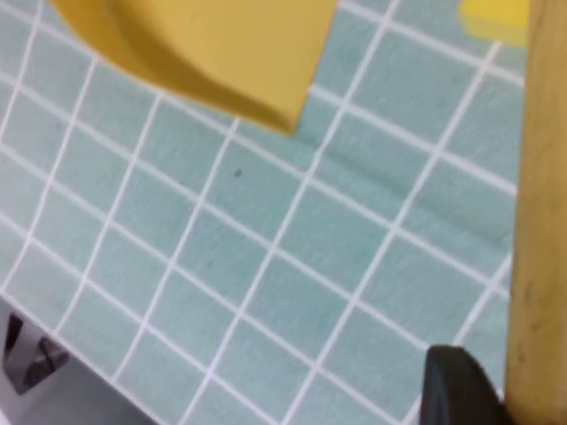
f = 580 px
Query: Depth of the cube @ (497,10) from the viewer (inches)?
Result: about 9 inches
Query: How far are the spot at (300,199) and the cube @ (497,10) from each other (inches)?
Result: about 5 inches
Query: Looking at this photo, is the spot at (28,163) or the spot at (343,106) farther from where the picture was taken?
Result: the spot at (28,163)
